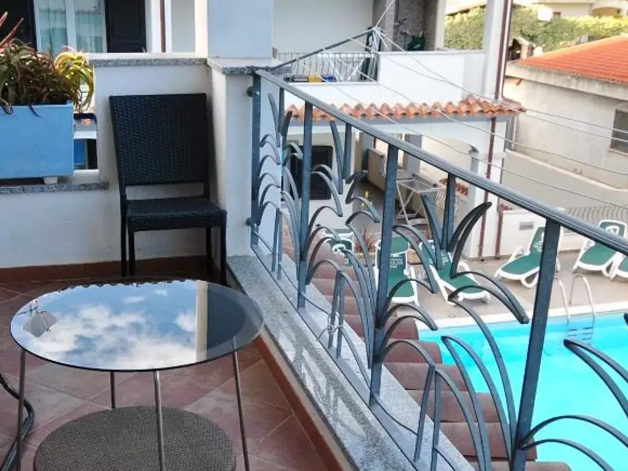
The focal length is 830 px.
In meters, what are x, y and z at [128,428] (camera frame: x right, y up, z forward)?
(-0.49, -0.51, 2.12)

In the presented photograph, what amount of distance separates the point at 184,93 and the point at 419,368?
170 cm

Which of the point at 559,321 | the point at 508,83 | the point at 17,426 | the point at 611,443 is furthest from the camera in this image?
the point at 508,83

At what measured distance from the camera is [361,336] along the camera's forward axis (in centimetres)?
282

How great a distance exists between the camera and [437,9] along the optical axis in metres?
13.2

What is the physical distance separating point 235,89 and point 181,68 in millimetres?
385

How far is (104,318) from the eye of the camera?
231 centimetres

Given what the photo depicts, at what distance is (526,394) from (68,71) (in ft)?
8.86

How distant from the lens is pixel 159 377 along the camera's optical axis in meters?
2.19

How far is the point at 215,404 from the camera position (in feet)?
8.66

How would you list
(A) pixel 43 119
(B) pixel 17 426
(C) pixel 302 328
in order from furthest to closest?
1. (A) pixel 43 119
2. (C) pixel 302 328
3. (B) pixel 17 426

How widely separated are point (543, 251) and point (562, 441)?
33 cm

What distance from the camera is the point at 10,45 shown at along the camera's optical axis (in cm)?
353

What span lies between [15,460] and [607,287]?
10679 mm

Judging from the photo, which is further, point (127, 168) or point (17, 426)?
point (127, 168)

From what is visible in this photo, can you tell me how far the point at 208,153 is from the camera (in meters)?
3.68

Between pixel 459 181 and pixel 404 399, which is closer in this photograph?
pixel 459 181

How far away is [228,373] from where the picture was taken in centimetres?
285

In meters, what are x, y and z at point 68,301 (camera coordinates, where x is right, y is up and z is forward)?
(-0.74, -0.20, 2.44)

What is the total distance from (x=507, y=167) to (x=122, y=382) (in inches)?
666

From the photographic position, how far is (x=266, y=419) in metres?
2.55

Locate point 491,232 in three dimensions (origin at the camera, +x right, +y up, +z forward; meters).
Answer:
(2.61, 0.02, 12.64)

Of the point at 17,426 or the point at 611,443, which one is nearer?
the point at 17,426
